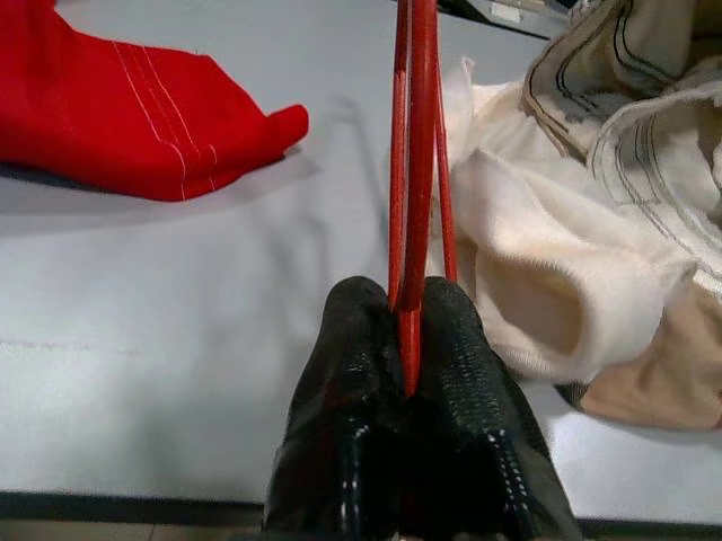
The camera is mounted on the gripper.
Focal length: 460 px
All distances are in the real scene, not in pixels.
* **pixel (x=263, y=281) to pixel (x=81, y=174) dist:** 8.9 centimeters
* **pixel (x=222, y=104) depth value:** 25.4 centimeters
* **viewer distance to pixel (x=85, y=95):** 21.9 centimeters
* **depth reading for pixel (x=167, y=455):** 12.6 centimeters
* **pixel (x=76, y=330) distance from lens:** 14.7 centimeters
* **camera range to pixel (x=81, y=174):** 18.9 centimeters
